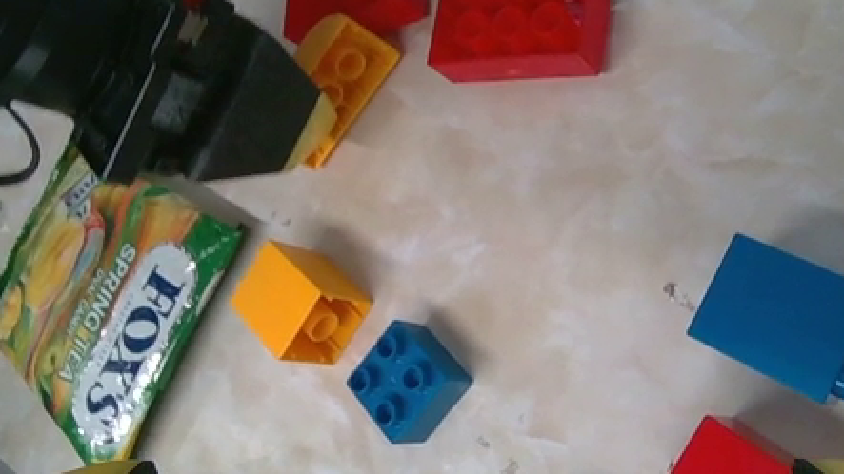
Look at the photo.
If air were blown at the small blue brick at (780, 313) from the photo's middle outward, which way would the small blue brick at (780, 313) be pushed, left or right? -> right
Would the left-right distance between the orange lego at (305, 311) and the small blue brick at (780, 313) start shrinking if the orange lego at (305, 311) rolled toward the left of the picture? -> no
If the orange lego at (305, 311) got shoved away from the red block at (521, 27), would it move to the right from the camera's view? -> no
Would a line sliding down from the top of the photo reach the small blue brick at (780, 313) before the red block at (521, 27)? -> no
